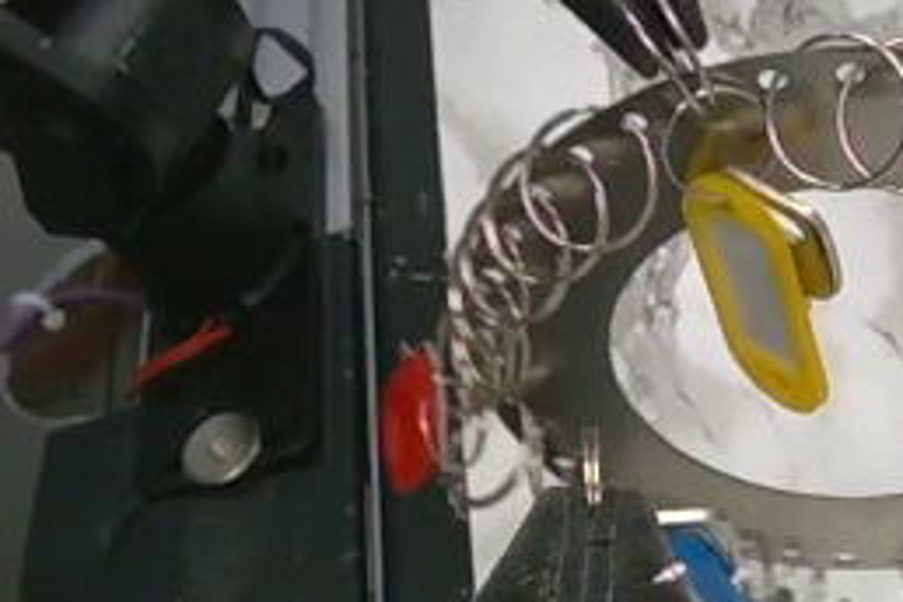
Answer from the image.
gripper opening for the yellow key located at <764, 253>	2 cm
